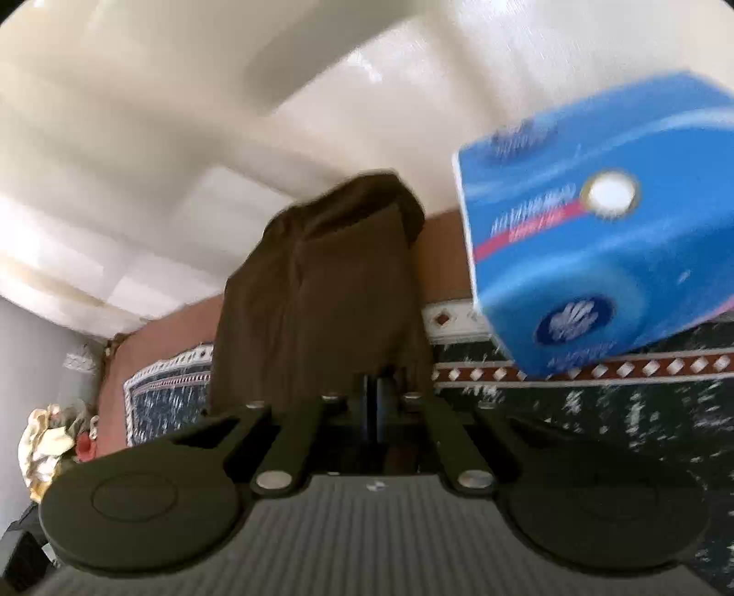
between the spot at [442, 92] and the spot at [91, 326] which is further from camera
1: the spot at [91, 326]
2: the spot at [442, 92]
1
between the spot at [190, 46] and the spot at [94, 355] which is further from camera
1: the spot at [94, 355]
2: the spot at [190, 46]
1
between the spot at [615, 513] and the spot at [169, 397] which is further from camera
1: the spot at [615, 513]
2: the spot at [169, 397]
2
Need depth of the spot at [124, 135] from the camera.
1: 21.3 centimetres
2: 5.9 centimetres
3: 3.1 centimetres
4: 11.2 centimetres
1
